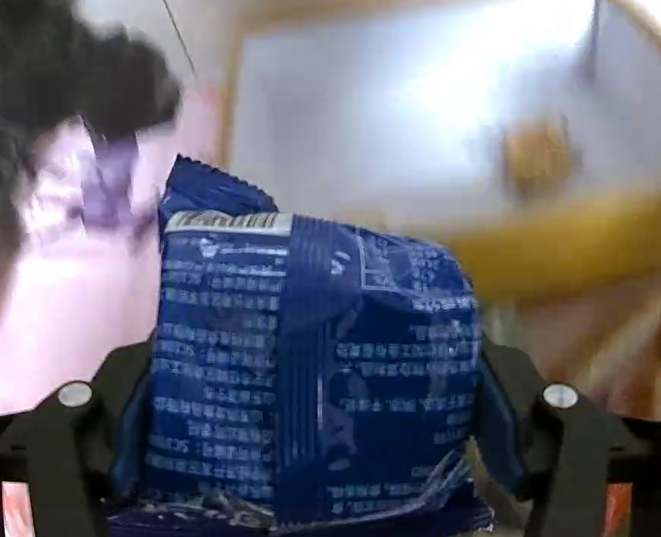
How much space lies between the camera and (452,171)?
362 millimetres

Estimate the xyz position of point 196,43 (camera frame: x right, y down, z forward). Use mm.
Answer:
(-150, -246, 456)

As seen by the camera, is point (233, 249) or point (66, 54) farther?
point (66, 54)

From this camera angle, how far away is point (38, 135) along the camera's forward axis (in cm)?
40.9

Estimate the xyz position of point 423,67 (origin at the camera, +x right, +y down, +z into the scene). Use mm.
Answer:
(83, -173, 373)

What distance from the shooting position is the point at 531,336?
287 mm

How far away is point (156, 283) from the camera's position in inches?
13.91

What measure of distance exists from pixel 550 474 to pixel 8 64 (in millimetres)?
511

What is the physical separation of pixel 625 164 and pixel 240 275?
37.3cm

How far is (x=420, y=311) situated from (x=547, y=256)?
7.12 inches

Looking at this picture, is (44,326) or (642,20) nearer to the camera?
(642,20)

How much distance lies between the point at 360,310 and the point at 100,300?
0.331m

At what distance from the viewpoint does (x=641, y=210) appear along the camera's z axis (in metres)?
0.208

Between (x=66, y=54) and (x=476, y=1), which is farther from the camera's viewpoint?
(x=66, y=54)

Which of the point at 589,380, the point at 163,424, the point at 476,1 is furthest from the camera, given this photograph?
the point at 476,1

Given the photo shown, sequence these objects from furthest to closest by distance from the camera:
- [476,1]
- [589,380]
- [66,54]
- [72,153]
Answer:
[72,153]
[66,54]
[476,1]
[589,380]

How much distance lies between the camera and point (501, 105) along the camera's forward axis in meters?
0.385

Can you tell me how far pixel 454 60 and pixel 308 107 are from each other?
0.141 m

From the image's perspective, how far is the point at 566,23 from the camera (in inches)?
13.13

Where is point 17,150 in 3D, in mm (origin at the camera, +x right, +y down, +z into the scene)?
(-312, -104, 374)

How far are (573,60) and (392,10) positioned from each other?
19.4 centimetres

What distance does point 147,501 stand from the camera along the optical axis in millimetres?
77

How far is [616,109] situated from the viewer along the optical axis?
1.158 feet
